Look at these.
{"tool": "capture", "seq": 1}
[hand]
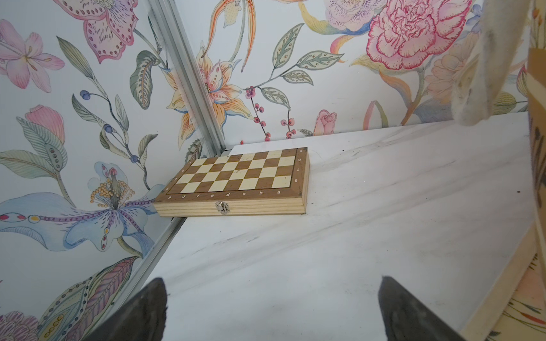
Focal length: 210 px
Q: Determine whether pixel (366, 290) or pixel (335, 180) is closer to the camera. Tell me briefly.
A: That's pixel (366, 290).
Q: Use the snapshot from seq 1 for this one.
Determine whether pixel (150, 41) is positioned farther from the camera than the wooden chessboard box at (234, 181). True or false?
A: true
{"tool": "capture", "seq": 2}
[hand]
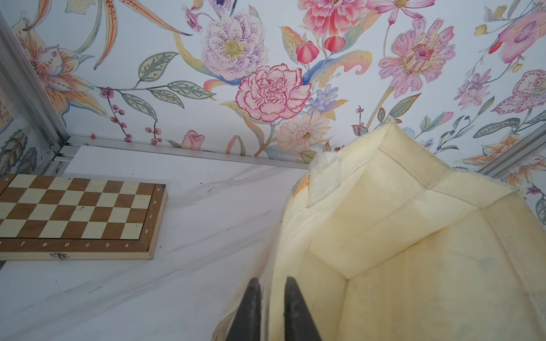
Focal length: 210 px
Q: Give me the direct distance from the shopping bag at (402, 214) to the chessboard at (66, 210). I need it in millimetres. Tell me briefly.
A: Best guess: 475 mm.
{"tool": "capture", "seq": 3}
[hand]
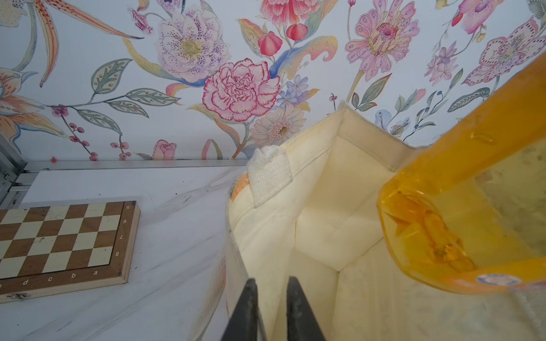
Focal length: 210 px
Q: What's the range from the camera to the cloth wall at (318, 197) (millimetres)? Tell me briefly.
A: Somewhere near 248 mm.
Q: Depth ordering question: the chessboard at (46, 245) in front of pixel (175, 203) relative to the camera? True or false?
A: true
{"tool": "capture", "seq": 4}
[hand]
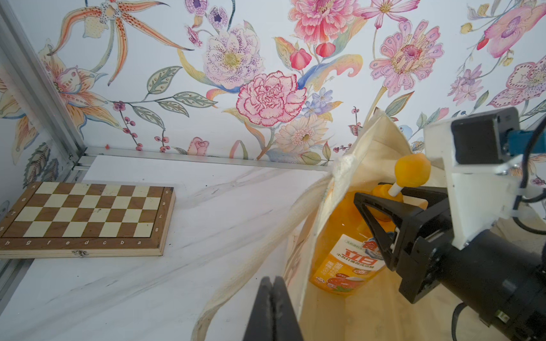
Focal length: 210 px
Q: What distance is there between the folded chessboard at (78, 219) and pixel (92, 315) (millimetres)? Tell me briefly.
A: Roughly 146 mm in a straight line.
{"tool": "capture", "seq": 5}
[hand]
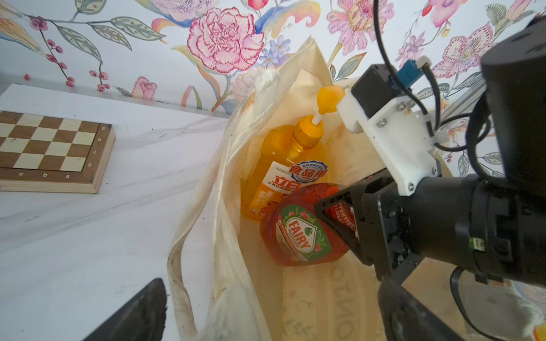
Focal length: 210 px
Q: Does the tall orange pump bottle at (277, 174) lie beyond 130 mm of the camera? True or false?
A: true
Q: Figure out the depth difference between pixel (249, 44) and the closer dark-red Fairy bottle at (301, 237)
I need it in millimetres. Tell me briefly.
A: by 204 mm
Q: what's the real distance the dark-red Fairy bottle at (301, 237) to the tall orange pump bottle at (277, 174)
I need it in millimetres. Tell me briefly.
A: That's roughly 85 mm.
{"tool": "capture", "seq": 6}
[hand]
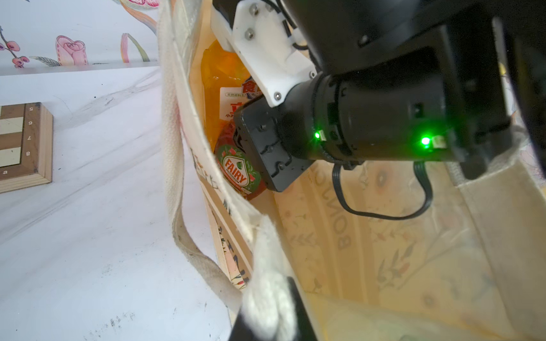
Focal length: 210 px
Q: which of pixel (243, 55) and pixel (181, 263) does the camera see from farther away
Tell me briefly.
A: Farther: pixel (181, 263)
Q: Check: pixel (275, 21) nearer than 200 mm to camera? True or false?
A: true
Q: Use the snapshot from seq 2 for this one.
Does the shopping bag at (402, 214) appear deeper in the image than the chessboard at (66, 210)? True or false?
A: false
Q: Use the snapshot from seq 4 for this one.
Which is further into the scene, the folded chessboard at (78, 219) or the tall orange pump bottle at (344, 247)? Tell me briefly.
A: The folded chessboard.
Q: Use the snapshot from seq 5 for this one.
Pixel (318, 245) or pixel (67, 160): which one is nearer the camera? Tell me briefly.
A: pixel (318, 245)
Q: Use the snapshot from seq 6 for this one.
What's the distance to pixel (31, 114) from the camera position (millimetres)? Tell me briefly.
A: It's roughly 321 mm from the lens.
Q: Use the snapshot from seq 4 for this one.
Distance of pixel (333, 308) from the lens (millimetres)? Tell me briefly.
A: Looks like 364 mm.
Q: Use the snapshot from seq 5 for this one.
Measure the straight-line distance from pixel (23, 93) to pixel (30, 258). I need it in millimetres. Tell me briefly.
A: Around 310 mm.
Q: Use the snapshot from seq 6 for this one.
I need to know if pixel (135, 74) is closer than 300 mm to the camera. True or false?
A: false
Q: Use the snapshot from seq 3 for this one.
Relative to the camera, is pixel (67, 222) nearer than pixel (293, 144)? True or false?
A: false
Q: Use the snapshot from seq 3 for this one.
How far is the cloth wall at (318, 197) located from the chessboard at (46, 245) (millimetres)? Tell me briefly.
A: ~392 mm
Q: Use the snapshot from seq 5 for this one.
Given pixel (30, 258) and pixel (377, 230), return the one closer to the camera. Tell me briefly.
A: Pixel (377, 230) is in front.
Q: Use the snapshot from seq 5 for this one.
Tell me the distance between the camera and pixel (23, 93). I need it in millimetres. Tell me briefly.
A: Its depth is about 401 mm.
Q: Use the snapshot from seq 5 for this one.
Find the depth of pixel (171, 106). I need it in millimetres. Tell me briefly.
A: Around 533 mm.
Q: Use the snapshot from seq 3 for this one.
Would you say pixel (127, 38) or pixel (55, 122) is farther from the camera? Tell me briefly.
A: Pixel (55, 122) sits farther back.
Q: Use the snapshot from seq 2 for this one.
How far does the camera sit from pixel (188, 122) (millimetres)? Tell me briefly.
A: Looks like 483 mm.
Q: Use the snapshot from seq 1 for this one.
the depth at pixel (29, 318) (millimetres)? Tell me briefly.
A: Pixel (29, 318) sits about 231 mm away.
